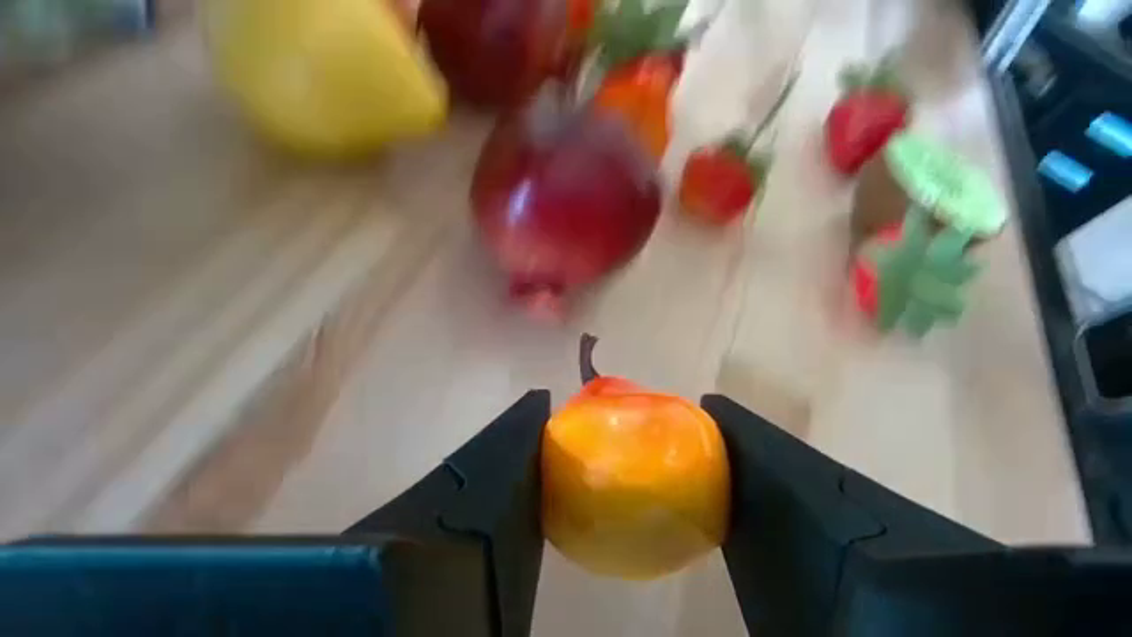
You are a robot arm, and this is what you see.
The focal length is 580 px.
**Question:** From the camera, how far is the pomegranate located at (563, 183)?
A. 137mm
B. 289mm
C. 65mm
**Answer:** A

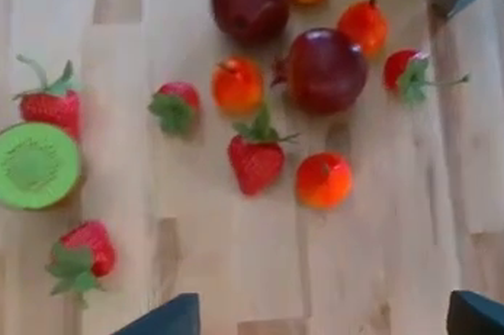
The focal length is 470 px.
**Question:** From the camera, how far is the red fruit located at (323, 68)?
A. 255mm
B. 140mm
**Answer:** A

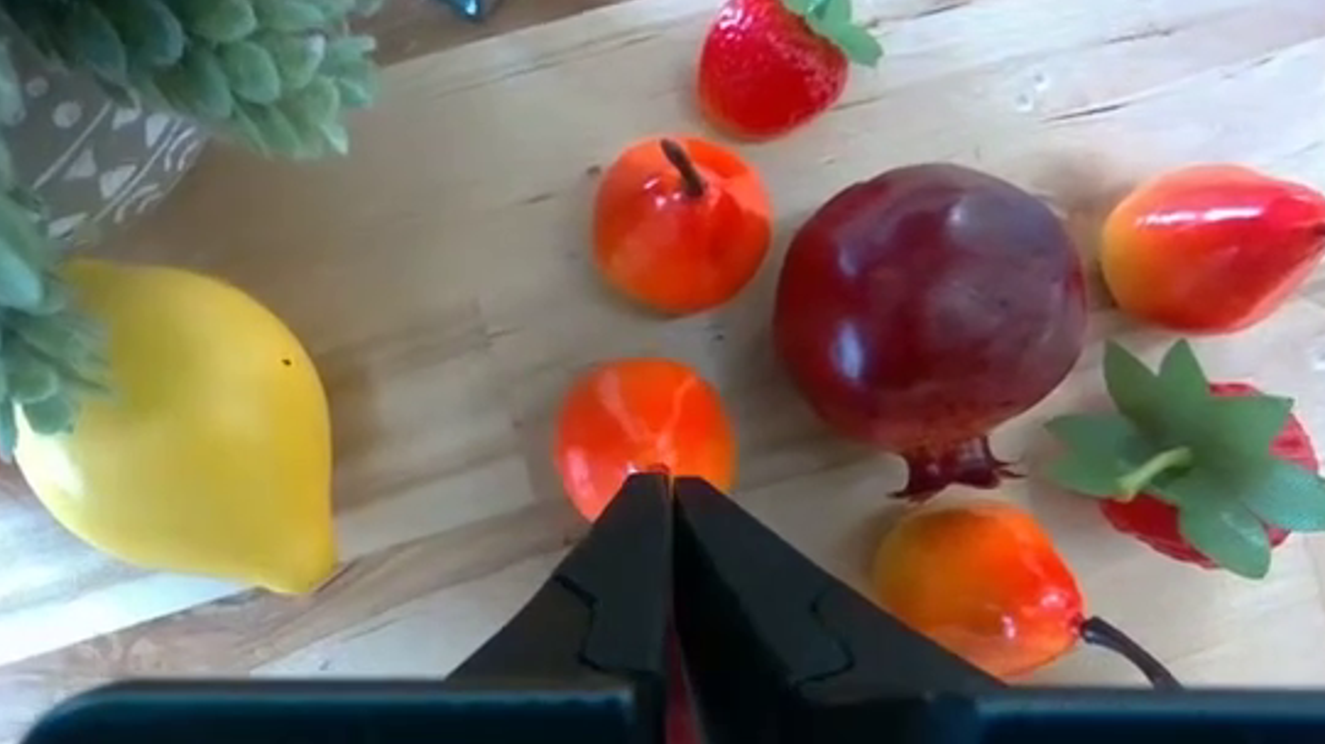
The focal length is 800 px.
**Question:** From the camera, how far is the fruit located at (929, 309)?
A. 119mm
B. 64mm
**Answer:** A

